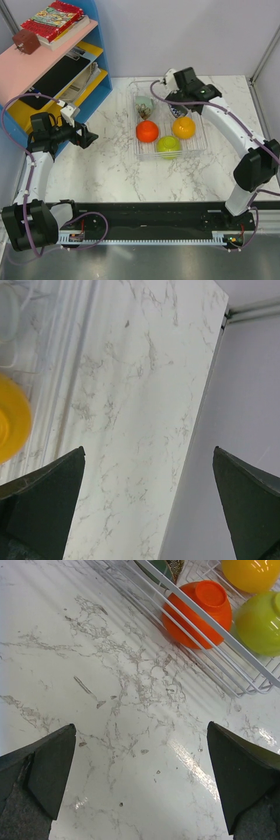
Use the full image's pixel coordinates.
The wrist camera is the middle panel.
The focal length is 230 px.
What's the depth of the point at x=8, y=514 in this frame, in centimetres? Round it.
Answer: 7 cm
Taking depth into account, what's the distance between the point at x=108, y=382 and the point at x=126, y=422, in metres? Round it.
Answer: 0.07 m
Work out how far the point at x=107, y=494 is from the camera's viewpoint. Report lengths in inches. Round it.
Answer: 16 in
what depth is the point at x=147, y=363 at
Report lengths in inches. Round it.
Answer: 16 in
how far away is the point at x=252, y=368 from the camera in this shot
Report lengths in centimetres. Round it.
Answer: 49 cm
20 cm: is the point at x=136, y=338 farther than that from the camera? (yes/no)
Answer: Yes
